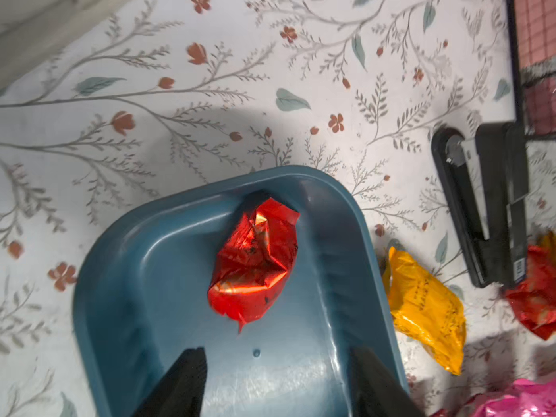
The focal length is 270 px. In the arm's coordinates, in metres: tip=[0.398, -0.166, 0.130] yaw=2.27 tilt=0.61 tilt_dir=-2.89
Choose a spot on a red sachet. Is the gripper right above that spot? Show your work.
Red sachet: pixel (259, 252)
Spot straight below the gripper: (237, 302)
Error right in the picture: about 0.017 m
Error up in the picture: about 0.029 m
Picture right, in the arm's axes = (cos(yaw), sin(yaw)) = (cos(2.27), sin(2.27)) = (-0.644, 0.765)
Picture up, in the arm's axes = (-sin(yaw), cos(yaw)) = (-0.765, -0.644)
Move = error right * picture right + error up * picture up = 0.017 * (-0.644, 0.765) + 0.029 * (-0.765, -0.644) = (-0.033, -0.006) m
Target = tip + move = (0.398, -0.166) + (-0.033, -0.006) = (0.365, -0.172) m
Distance to move = sqrt((-0.033)^2 + (-0.006)^2) = 0.034 m
Lined up (within 0.02 m)? 0.034 >= 0.02, so no
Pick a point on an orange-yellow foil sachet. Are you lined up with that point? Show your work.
Orange-yellow foil sachet: pixel (425, 308)
Spot straight below the gripper: (237, 302)
Error right in the picture: about 0.150 m
Error up in the picture: about -0.014 m
Picture right, in the arm's axes = (cos(yaw), sin(yaw)) = (cos(2.27), sin(2.27)) = (-0.644, 0.765)
Picture up, in the arm's axes = (-sin(yaw), cos(yaw)) = (-0.765, -0.644)
Move = error right * picture right + error up * picture up = 0.150 * (-0.644, 0.765) + (-0.014) * (-0.765, -0.644) = (-0.086, 0.124) m
Target = tip + move = (0.398, -0.166) + (-0.086, 0.124) = (0.312, -0.042) m
Distance to move = sqrt((-0.086)^2 + 0.124^2) = 0.151 m
Lined up (within 0.02 m)? 0.151 >= 0.02, so no
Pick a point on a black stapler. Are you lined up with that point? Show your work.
Black stapler: pixel (494, 253)
Spot straight below the gripper: (237, 302)
Error right in the picture: about 0.250 m
Error up in the picture: about 0.022 m
Picture right, in the arm's axes = (cos(yaw), sin(yaw)) = (cos(2.27), sin(2.27)) = (-0.644, 0.765)
Picture up, in the arm's axes = (-sin(yaw), cos(yaw)) = (-0.765, -0.644)
Move = error right * picture right + error up * picture up = 0.250 * (-0.644, 0.765) + 0.022 * (-0.765, -0.644) = (-0.178, 0.177) m
Target = tip + move = (0.398, -0.166) + (-0.178, 0.177) = (0.220, 0.011) m
Distance to move = sqrt((-0.178)^2 + 0.177^2) = 0.251 m
Lined up (within 0.02 m)? 0.251 >= 0.02, so no
